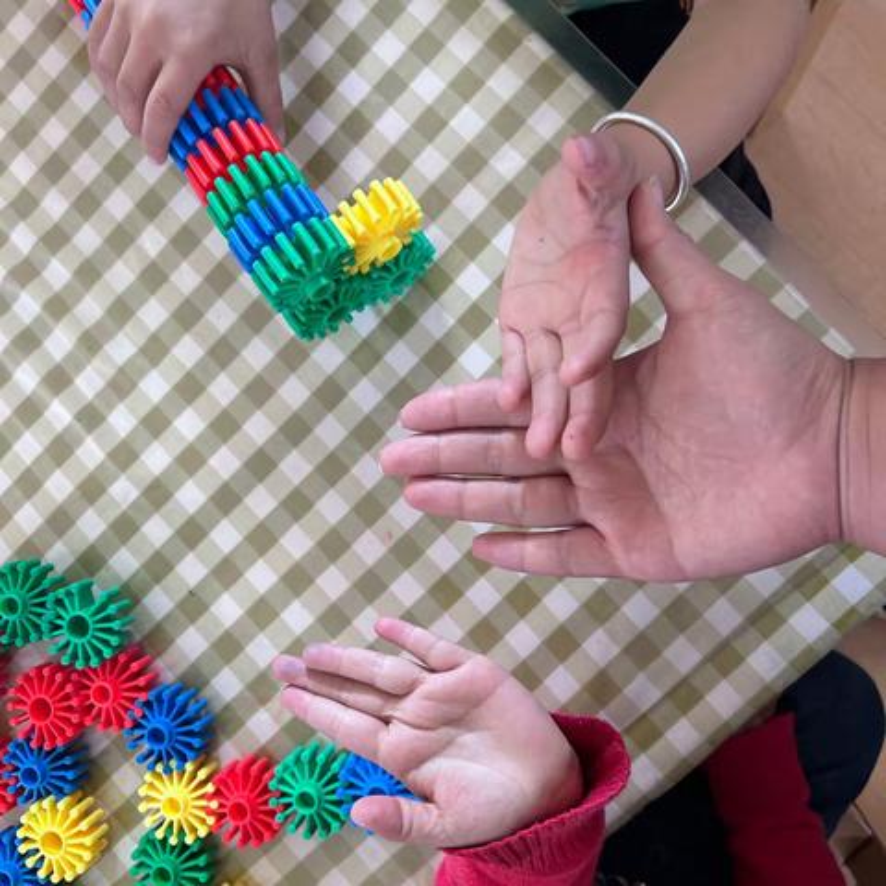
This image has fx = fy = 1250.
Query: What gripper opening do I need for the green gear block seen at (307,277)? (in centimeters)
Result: Looks like 3.4 cm.
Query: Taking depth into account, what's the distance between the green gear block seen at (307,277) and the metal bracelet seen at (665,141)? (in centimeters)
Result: approx 14.4 cm
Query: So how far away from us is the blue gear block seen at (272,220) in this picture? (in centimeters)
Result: It's about 47.4 cm away.
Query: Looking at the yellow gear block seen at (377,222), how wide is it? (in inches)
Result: I'd say 1.5 in.
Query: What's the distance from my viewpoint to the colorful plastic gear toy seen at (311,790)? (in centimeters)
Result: Estimated at 50.5 cm.
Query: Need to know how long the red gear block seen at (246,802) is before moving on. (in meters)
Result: Probably 0.037 m.
